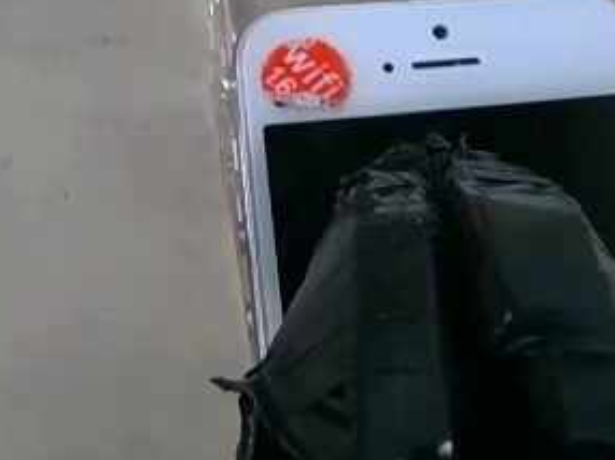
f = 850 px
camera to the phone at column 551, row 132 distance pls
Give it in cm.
11.3 centimeters
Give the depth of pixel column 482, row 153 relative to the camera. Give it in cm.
10.9 centimeters
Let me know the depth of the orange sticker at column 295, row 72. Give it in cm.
11.0 centimeters
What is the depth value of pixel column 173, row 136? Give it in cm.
11.4 centimeters
